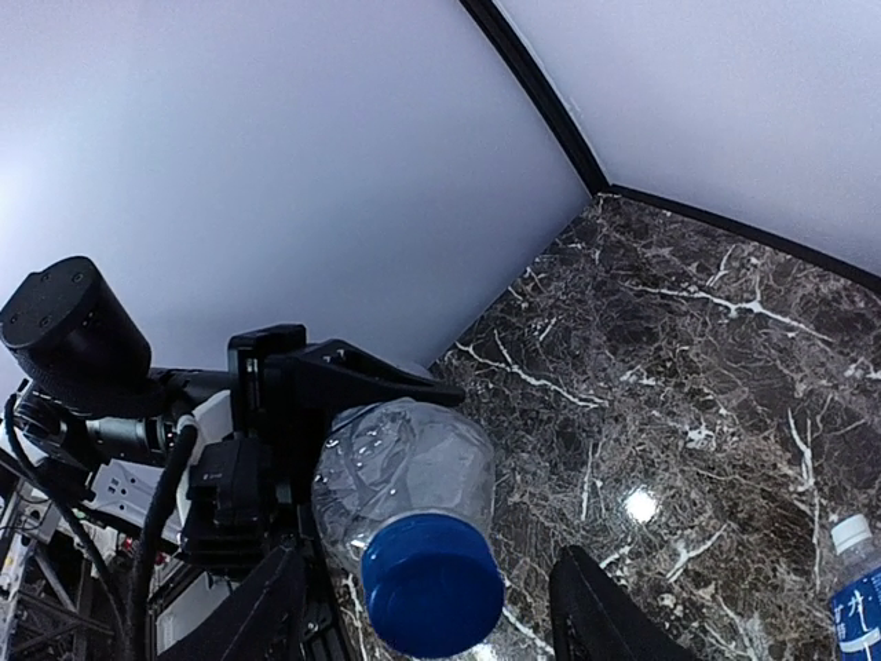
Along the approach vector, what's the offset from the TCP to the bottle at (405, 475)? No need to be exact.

4 centimeters

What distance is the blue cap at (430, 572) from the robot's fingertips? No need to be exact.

1 centimeter

